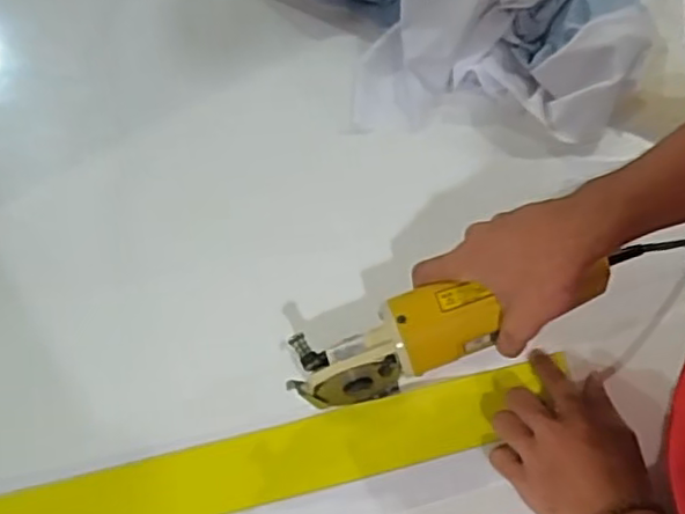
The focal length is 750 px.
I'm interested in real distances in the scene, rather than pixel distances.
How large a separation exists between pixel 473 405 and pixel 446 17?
376 mm

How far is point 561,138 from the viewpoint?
0.70 m

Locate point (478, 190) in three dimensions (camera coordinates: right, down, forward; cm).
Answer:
(12.7, -6.0, 68.8)

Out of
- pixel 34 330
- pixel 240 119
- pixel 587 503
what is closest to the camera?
pixel 587 503

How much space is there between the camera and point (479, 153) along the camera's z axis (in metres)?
0.70

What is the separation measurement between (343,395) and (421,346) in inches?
3.02

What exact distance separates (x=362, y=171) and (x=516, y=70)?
17.9 centimetres

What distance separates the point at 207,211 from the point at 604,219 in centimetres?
38.9

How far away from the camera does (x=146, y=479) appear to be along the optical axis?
0.56m

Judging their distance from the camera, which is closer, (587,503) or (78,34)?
(587,503)

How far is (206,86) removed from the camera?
31.21 inches

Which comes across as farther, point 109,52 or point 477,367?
point 109,52

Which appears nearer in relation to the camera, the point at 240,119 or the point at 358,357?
the point at 358,357

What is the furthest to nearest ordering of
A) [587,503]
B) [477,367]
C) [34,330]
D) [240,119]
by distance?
[240,119] > [34,330] > [477,367] > [587,503]

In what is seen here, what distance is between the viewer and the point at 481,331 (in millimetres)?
524

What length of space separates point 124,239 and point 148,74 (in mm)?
182

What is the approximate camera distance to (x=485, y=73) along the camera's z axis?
718 millimetres

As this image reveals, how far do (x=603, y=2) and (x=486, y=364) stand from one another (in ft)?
1.20

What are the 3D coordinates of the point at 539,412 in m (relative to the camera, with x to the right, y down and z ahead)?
(0.145, 0.114, 0.526)

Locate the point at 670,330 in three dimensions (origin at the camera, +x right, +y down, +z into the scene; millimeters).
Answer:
(272, 61, 592)

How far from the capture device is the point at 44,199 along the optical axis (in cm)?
71.7

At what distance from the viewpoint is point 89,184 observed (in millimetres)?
734

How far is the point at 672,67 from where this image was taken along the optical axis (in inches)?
27.31
